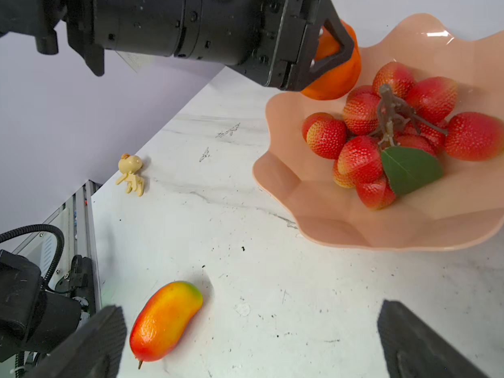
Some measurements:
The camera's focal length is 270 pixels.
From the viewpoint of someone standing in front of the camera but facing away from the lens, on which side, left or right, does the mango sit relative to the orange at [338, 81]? left
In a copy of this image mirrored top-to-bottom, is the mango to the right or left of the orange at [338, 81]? left
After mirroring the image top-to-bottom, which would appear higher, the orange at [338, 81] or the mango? the mango
